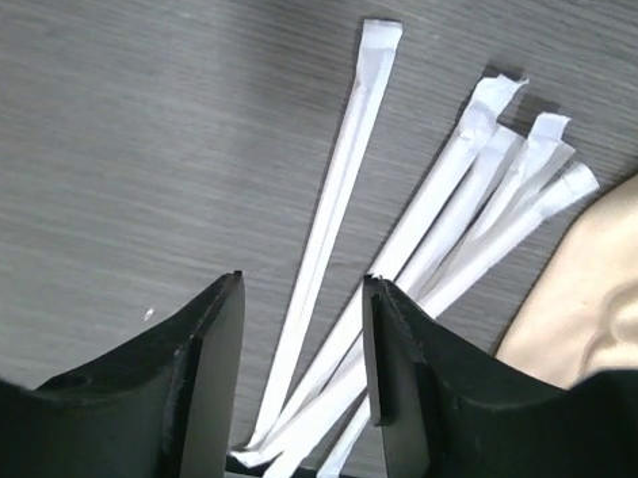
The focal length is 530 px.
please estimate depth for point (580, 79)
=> 191 millimetres
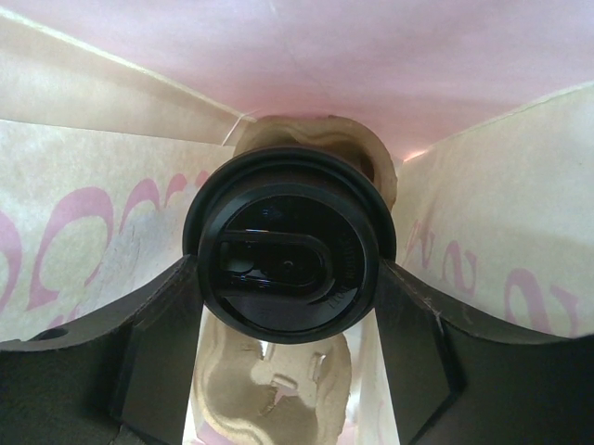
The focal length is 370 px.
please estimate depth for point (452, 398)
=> 79 millimetres
